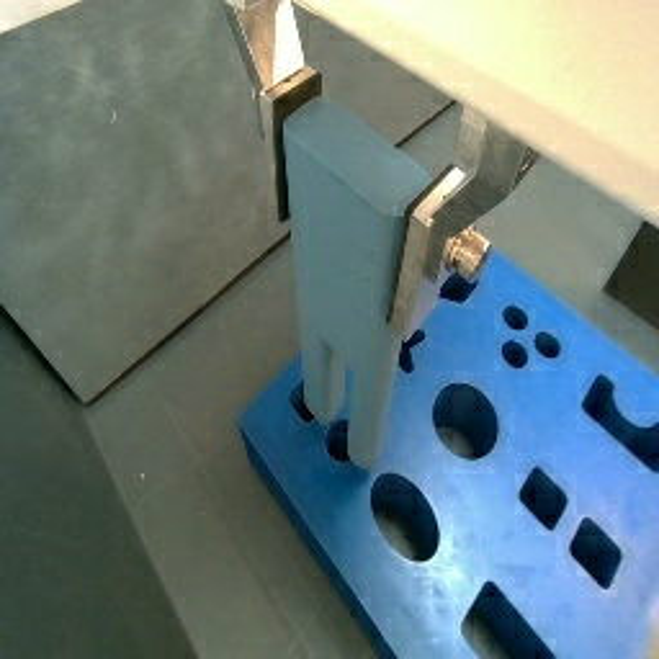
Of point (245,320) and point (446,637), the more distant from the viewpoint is point (245,320).
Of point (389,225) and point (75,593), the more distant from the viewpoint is point (75,593).
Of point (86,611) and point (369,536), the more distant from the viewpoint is point (369,536).
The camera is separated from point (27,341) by 32 cm.
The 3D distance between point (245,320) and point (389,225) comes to 28 cm.
